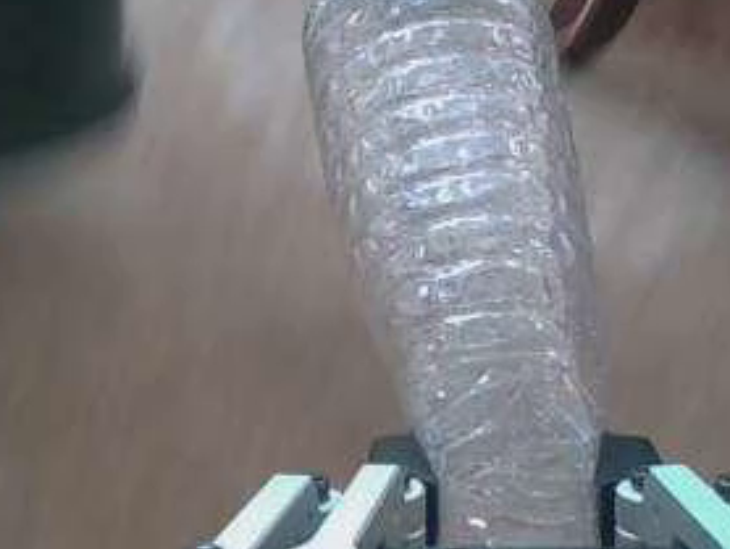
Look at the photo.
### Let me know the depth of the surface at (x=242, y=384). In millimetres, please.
The depth of the surface at (x=242, y=384) is 528 mm.

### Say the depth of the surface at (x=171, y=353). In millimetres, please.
The surface at (x=171, y=353) has a depth from the camera of 534 mm.

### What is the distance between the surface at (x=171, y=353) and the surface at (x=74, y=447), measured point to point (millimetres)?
Between the surface at (x=171, y=353) and the surface at (x=74, y=447), the distance is 80 mm.

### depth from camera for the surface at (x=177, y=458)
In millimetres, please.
From the look of it, the surface at (x=177, y=458) is 478 mm from the camera.

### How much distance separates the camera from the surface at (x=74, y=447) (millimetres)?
The z-distance from the camera to the surface at (x=74, y=447) is 469 mm.

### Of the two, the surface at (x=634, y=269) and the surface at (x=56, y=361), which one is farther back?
Looking at the surface at (x=634, y=269) and the surface at (x=56, y=361), the one further back is the surface at (x=634, y=269).

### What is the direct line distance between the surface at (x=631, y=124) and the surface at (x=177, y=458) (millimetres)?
The surface at (x=631, y=124) and the surface at (x=177, y=458) are 615 mm apart.

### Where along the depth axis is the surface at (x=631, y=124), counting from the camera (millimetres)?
In camera coordinates, the surface at (x=631, y=124) has a depth of 944 mm.

